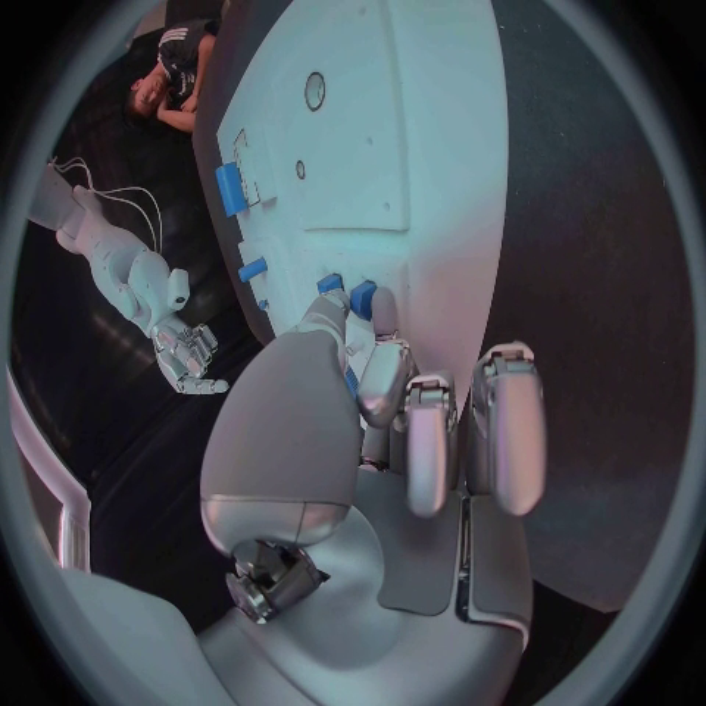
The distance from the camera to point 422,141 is 7.4 cm.
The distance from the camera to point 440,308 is 11.4 cm.
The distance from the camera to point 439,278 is 10.6 cm.
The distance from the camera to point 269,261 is 24.4 cm.
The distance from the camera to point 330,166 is 11.1 cm.
